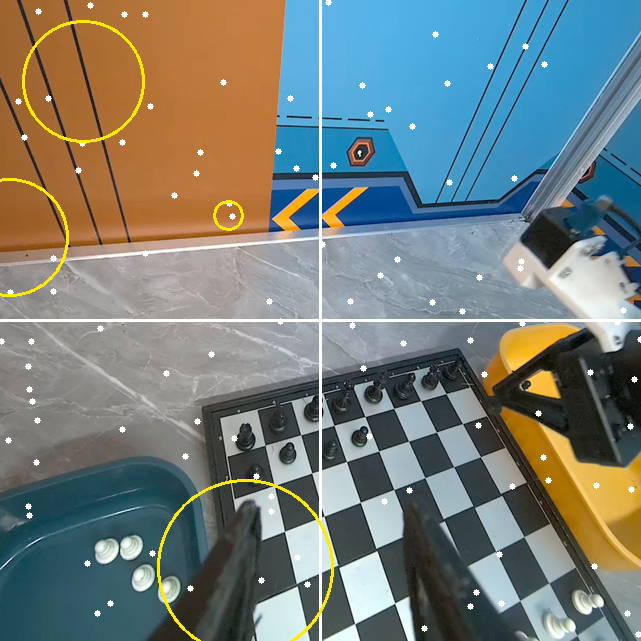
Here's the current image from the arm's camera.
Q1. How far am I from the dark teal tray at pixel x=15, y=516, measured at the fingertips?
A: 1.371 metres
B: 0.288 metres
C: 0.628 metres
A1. B

